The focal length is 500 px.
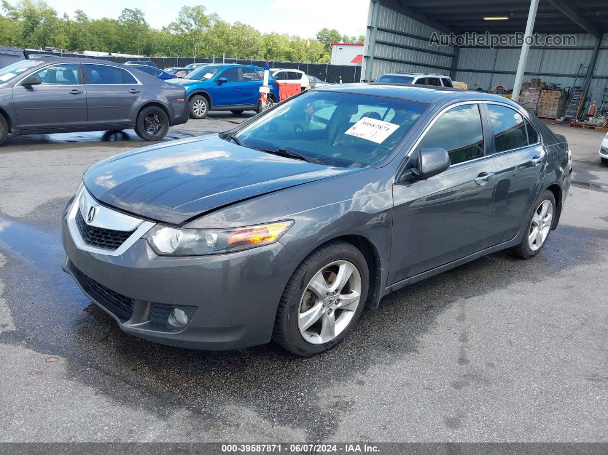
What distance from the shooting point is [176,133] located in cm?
1176

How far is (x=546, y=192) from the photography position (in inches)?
190

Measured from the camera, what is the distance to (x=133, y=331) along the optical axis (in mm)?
2564

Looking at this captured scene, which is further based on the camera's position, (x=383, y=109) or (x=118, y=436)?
(x=383, y=109)

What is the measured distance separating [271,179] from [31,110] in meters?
7.65

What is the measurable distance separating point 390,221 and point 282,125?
52.4 inches

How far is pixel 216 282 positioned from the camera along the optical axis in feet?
8.02

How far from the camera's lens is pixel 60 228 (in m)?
4.84

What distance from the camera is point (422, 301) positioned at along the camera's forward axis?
12.8ft

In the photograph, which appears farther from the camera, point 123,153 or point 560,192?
point 560,192

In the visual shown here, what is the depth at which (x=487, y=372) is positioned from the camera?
9.90 feet

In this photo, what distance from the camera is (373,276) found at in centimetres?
326

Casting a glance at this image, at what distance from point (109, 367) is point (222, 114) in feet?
52.7

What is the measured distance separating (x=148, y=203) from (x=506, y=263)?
12.0 ft

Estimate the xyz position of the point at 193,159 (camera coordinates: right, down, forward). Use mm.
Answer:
(-735, -452, 3291)

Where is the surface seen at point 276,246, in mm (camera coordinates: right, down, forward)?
(-142, 97, 2543)

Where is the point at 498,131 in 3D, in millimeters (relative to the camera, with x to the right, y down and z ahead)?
(1626, -805, 4152)

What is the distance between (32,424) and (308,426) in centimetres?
128

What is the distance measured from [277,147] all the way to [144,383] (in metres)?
1.83

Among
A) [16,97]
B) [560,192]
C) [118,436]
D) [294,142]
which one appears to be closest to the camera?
[118,436]

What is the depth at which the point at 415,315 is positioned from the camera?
3.68 meters

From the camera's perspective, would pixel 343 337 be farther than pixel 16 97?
No

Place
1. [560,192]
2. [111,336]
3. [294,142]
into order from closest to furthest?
[111,336] → [294,142] → [560,192]
